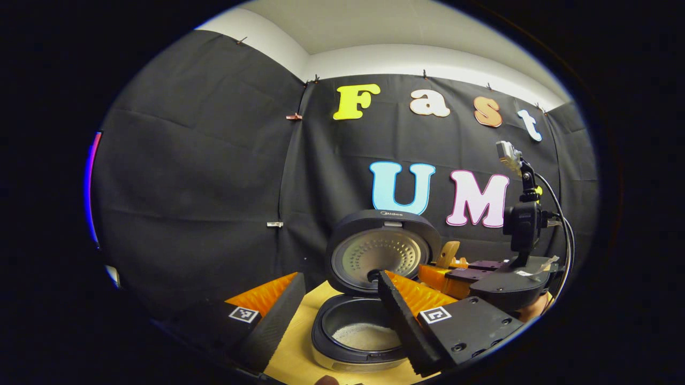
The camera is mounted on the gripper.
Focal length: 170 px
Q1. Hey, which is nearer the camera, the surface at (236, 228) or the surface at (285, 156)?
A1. surface at (236, 228)

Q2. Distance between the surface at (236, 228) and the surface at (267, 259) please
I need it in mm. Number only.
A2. 296

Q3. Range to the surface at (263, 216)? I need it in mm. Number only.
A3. 837

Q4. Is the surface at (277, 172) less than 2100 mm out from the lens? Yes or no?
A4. yes

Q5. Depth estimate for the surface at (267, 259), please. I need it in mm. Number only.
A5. 851

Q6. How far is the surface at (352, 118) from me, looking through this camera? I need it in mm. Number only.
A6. 924

